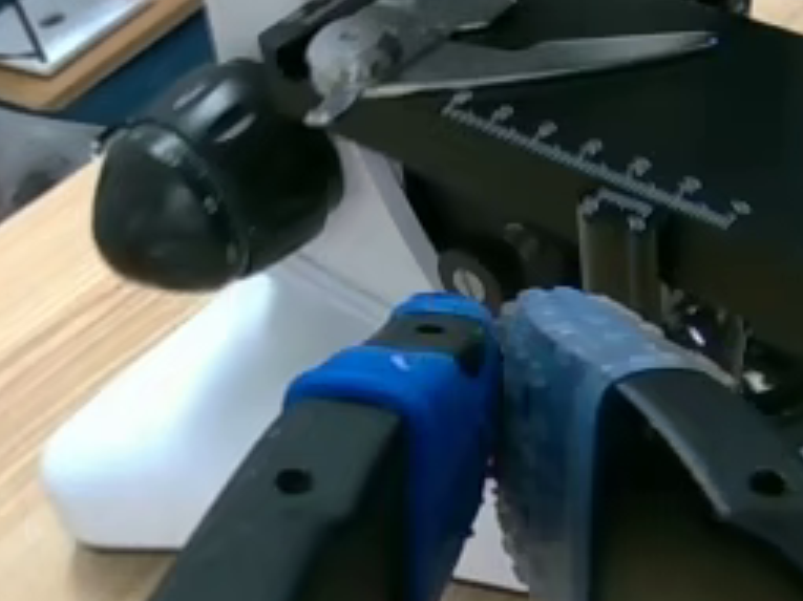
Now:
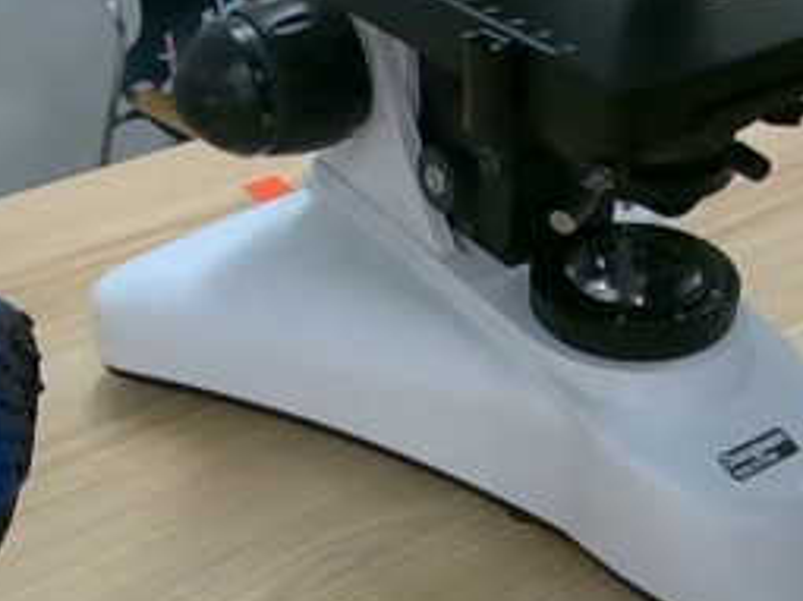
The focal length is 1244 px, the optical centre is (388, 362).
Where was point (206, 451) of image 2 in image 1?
out of view
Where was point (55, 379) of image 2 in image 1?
[21, 566]
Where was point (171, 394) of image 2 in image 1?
[168, 551]
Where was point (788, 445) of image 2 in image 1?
out of view
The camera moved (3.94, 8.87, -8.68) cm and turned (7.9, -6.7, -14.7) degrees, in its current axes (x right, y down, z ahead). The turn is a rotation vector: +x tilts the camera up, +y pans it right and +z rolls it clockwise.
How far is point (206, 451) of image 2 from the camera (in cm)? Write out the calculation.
In image 1: out of view, so can't triangulate
Depth by eye ≈ 45.3 cm
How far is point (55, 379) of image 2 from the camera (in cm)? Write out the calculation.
In image 1: (21, 566)
Lens distortion: small
With the camera's turn undone = (21, 566) rotated by (-7.9, 6.7, 14.7) degrees = (105, 654)
Parallax in y = 654 - 379 = 275 px
Pixels from centre = 654 - 362 = 292 px
Depth = (focal length * move down - pixels from centre * move ahead) / parallax = (1244 * 8.87 - 292 * (-8.68)) / 275 = (11034.28 - (-2534.56)) / 275 = 13568.84 / 275 = 49.3 cm
